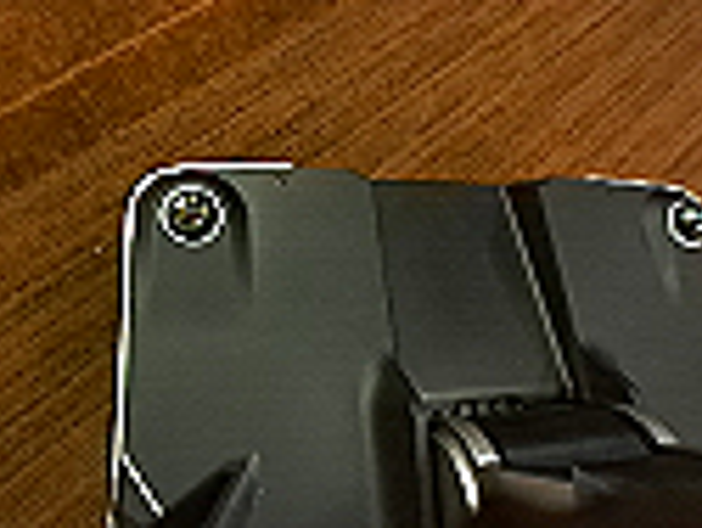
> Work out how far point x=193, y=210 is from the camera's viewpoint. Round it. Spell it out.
Forty-two centimetres
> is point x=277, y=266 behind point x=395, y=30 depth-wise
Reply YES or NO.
NO
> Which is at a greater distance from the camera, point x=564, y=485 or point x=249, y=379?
Point x=249, y=379
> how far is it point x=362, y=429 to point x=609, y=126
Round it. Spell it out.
Eighty-five centimetres
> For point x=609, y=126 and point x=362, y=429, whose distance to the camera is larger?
Point x=609, y=126
